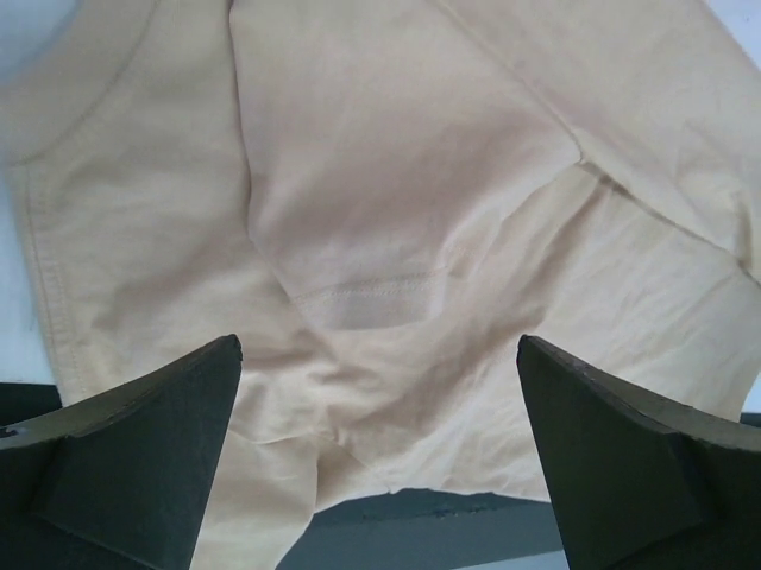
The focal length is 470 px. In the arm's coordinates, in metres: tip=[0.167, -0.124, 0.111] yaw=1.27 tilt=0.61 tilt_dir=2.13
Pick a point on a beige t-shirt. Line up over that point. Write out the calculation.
Beige t-shirt: pixel (378, 190)
Where the gripper would land: (293, 255)
Gap right in the picture ≈ 0.049 m
Gap up in the picture ≈ 0.027 m
Picture right, in the arm's axes = (cos(yaw), sin(yaw)) = (cos(1.27), sin(1.27)) = (0.296, 0.955)
Picture up, in the arm's axes = (-sin(yaw), cos(yaw)) = (-0.955, 0.296)
Move = gap right × picture right + gap up × picture up = 0.049 × (0.296, 0.955) + 0.027 × (-0.955, 0.296) = (-0.011, 0.055) m
Goal = tip + move = (0.167, -0.124) + (-0.011, 0.055) = (0.156, -0.069) m
Length of the move = √((-0.011)² + 0.055²) = 0.056 m
Lined up before moving (within 0.02 m)? 0.056 ≥ 0.02, so no
